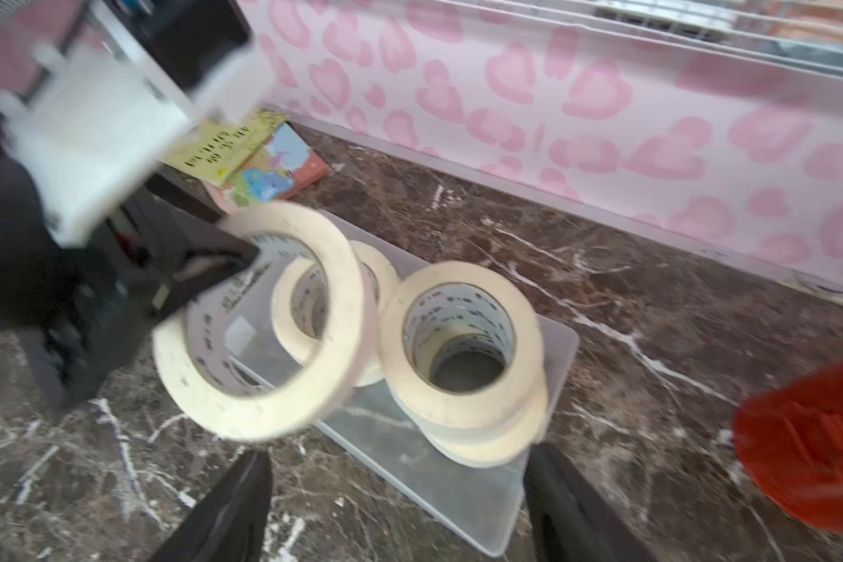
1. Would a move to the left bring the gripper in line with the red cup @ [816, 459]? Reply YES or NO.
NO
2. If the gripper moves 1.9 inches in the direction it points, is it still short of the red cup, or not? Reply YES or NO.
YES
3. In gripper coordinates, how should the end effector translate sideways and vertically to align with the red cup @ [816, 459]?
right 10.9 inches, then down 5.5 inches
